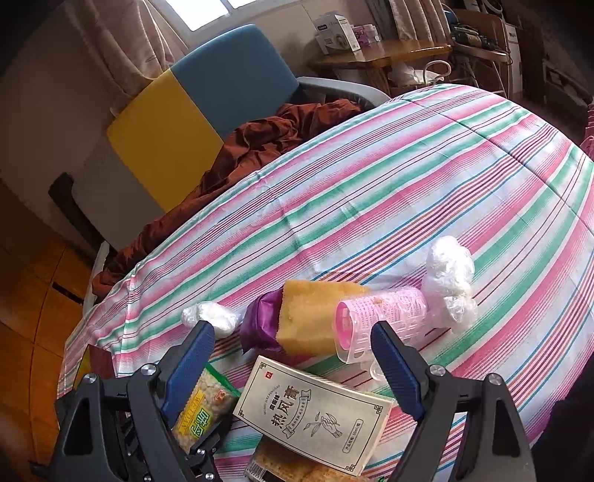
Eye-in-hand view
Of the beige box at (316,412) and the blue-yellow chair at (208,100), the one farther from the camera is the blue-yellow chair.
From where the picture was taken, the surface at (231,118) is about 714 millimetres away.
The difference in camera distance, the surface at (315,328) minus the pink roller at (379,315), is 34 millimetres.
